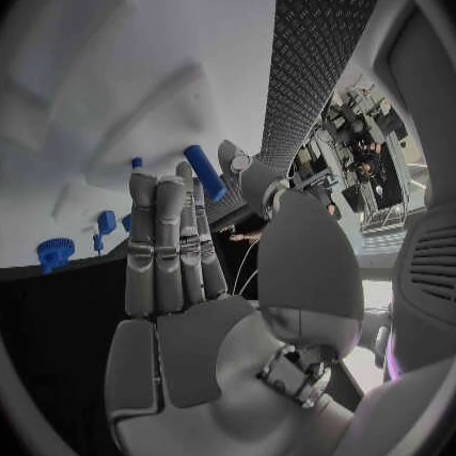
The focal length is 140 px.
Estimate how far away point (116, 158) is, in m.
0.08
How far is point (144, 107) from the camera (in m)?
0.07
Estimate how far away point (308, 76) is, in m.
0.11
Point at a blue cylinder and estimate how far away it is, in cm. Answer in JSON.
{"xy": [215, 188], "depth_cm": 11.3}
